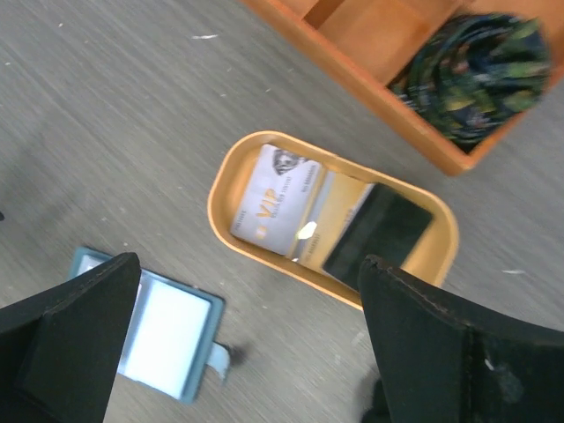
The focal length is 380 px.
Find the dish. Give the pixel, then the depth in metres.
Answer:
(221, 189), 0.323 metres

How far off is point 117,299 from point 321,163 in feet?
0.768

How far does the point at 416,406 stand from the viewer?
10.0cm

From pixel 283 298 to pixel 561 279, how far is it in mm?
224

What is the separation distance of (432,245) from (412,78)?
13.0 centimetres

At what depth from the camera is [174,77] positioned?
1.191 feet

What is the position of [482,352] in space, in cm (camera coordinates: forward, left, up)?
(7.2, -3.7, -2.6)

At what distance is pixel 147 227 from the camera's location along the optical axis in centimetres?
36.0

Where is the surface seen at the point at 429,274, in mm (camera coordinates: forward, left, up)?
(302, -113, -49)

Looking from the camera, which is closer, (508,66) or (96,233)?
(508,66)

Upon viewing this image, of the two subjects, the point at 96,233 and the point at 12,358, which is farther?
the point at 96,233

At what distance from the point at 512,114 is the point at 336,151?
13.2 cm

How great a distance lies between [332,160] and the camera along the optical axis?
12.24 inches

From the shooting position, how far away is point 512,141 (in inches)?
12.79

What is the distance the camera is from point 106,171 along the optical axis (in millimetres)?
368

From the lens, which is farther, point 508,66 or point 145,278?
point 145,278

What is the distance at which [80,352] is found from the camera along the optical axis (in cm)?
9.6

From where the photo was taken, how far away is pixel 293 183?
1.087ft
